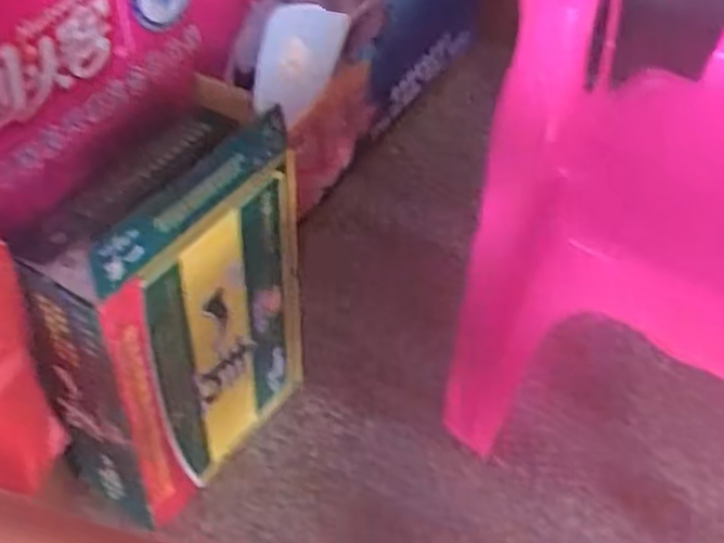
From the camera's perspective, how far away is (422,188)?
140.2cm

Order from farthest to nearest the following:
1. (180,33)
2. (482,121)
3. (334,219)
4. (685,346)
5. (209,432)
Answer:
1. (482,121)
2. (334,219)
3. (209,432)
4. (180,33)
5. (685,346)

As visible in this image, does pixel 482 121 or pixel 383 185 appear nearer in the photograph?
pixel 383 185

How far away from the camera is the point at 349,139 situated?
4.206 feet

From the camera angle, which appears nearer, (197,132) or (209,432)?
(197,132)

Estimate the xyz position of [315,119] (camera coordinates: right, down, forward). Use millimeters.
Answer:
(-61, -201, 1133)

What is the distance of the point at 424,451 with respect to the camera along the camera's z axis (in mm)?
1078

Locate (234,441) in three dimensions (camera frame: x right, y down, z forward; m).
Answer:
(-0.153, 0.205, 1.036)

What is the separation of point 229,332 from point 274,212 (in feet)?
0.460

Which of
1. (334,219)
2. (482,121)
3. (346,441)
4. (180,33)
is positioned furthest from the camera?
(482,121)

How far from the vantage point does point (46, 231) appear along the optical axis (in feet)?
2.444

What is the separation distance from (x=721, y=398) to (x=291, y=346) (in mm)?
581

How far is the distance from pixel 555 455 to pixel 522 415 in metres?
0.065

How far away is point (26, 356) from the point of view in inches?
31.60

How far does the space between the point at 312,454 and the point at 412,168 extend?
0.535m

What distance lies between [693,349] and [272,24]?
464 millimetres

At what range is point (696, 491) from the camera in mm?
1056

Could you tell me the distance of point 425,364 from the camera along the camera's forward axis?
44.86 inches

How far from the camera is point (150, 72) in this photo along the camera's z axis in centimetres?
82.5

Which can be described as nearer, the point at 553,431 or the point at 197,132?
the point at 197,132

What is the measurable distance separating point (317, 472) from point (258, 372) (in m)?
0.148

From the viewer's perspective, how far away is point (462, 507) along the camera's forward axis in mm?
1034

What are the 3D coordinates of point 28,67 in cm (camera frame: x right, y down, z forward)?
(-26.8, -16.4, 68.7)
